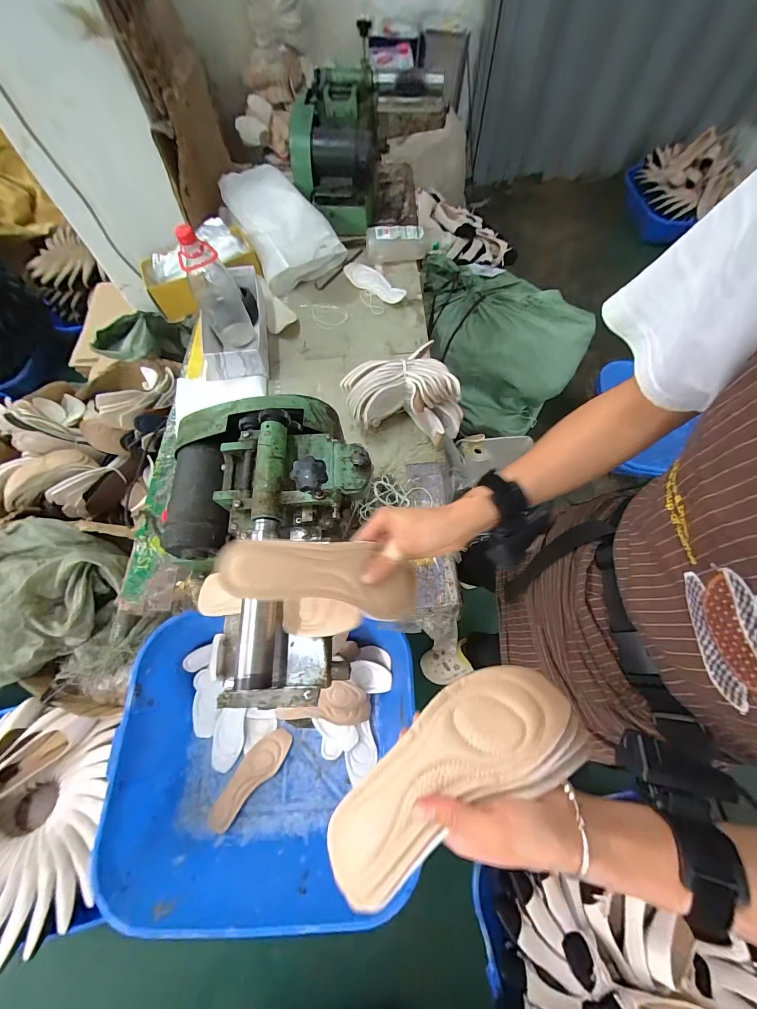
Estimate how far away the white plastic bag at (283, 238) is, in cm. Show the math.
Endpoints: (254, 166), (317, 281)
Physical size ≈ 36.3 cm
Apparent size = √((317 − 254)² + (281 − 166)²) = 131 px
Focal length ≈ 360 px
Depth = focal length × physical size / apparent size = 360 × 36.3 / 131 = 99.8 cm
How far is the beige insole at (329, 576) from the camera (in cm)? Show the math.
Endpoints: (216, 559), (415, 589)
Physical size ≈ 18.9 cm
Apparent size = √((415 − 216)² + (589 − 559)²) = 201 px
Depth = focal length × physical size / apparent size = 360 × 18.9 / 201 = 33.9 cm
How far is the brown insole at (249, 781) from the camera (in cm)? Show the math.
Endpoints: (289, 732), (209, 826)
Physical size ≈ 26.9 cm
Apparent size = √((289 − 209)² + (826 − 732)²) = 123 px
Depth = focal length × physical size / apparent size = 360 × 26.9 / 123 = 78.7 cm
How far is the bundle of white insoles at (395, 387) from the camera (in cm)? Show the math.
Endpoints: (341, 387), (460, 387)
Physical size ≈ 24.0 cm
Apparent size = 460 − 341 = 119 px
Depth = focal length × physical size / apparent size = 360 × 24.0 / 119 = 72.6 cm
